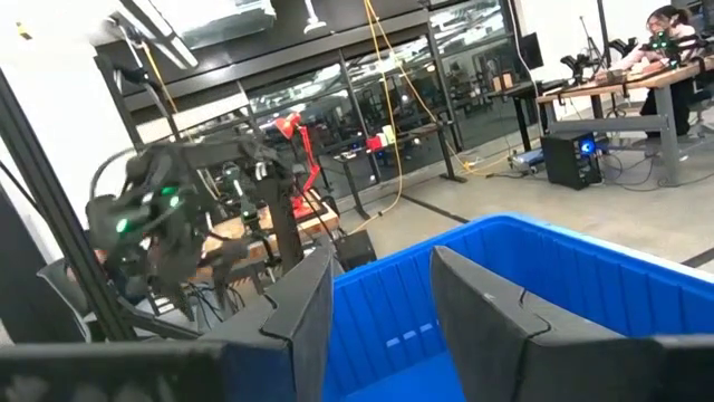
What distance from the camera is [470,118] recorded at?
204.14 inches

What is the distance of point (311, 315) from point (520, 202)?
387.0cm

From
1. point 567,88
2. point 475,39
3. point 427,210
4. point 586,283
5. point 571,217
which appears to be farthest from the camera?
point 475,39

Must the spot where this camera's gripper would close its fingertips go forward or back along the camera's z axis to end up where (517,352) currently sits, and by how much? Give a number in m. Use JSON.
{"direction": "back", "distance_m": 0.046}

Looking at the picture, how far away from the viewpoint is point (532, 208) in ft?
10.947

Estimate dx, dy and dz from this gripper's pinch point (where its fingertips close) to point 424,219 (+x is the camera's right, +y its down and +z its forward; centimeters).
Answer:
(75.2, 20.4, 388.8)

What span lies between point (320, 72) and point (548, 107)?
2977 mm

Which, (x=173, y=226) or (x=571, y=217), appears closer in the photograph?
(x=173, y=226)

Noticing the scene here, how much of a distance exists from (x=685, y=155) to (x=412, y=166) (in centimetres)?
305.0

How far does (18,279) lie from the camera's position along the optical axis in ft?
9.438

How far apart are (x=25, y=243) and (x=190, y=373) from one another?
396.1 cm

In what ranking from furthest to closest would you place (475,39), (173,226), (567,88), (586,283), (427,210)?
(475,39)
(427,210)
(567,88)
(173,226)
(586,283)

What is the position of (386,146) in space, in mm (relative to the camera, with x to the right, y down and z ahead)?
(405, -669, 4674)

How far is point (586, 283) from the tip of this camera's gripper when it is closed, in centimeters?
47.0

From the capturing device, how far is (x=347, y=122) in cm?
523.0

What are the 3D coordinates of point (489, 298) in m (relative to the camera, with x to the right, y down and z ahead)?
(0.027, 0.020, 0.073)

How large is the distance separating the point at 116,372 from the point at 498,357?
0.063 metres

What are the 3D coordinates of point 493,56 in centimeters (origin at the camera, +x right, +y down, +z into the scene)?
(191.9, -197.1, 500.2)

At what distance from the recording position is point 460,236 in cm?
62.4

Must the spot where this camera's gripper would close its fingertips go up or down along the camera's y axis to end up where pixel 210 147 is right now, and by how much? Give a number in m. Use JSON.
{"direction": "up", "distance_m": 0.106}

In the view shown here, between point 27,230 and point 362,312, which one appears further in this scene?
point 27,230

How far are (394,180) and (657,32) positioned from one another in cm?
325.4

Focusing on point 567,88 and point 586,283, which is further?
point 567,88

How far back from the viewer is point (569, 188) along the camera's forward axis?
11.541 feet

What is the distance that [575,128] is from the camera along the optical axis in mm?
3501

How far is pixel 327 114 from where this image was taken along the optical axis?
5.225 m

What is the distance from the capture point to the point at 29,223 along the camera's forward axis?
296.8 cm
